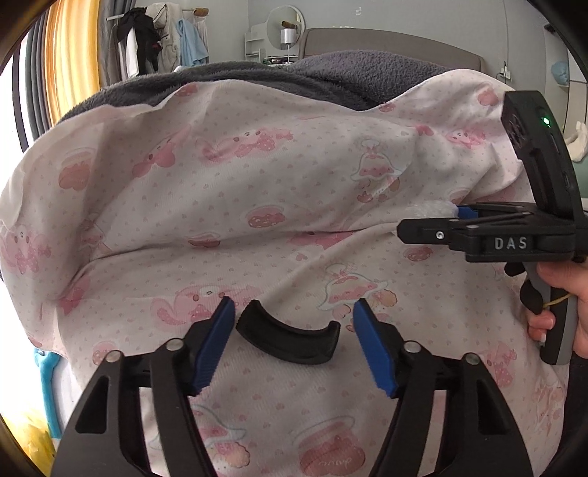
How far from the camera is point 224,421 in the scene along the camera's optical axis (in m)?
0.08

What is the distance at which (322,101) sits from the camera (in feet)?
0.79

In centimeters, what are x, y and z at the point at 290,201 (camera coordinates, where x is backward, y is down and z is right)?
(-17.9, -3.3, -0.1)

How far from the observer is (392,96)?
0.24 m

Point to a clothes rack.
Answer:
[154,40]

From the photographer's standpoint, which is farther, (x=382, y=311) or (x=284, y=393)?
(x=382, y=311)

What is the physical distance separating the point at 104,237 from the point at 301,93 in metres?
0.28

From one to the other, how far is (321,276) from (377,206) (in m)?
0.09

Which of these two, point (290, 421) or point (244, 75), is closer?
point (290, 421)

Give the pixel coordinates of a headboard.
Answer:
[386, 42]

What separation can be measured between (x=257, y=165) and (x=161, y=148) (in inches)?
3.47

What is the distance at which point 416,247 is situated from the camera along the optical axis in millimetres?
187

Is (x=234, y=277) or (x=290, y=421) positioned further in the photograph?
(x=234, y=277)

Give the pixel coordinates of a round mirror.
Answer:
[284, 24]

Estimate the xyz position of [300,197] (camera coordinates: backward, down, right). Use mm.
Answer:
(-179, -37, 6)

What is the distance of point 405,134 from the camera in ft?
0.63

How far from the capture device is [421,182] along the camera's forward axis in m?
0.21

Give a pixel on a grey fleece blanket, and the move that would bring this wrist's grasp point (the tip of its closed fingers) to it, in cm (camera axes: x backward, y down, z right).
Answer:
[257, 79], offset (-10.1, -24.6, -4.5)

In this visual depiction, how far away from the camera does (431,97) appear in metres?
0.20

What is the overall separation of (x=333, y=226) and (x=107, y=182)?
0.678 ft

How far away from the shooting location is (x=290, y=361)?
4.33 inches

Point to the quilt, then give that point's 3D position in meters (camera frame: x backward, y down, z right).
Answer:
(220, 183), at (-0.164, -0.046, -0.055)
